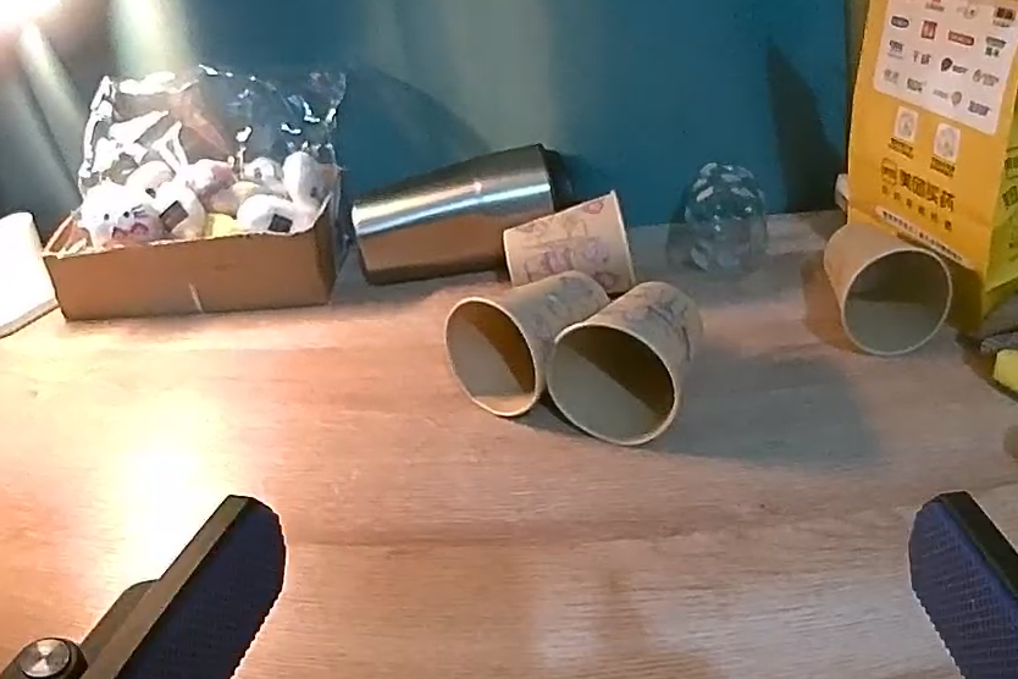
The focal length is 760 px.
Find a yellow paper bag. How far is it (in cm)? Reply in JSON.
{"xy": [956, 115], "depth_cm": 42.3}
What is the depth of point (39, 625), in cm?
26.8
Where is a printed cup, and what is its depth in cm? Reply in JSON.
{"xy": [565, 241], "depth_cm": 50.9}
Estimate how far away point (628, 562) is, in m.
0.33
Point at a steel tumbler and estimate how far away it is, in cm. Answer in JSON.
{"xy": [457, 210], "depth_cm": 54.5}
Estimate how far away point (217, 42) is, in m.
0.55
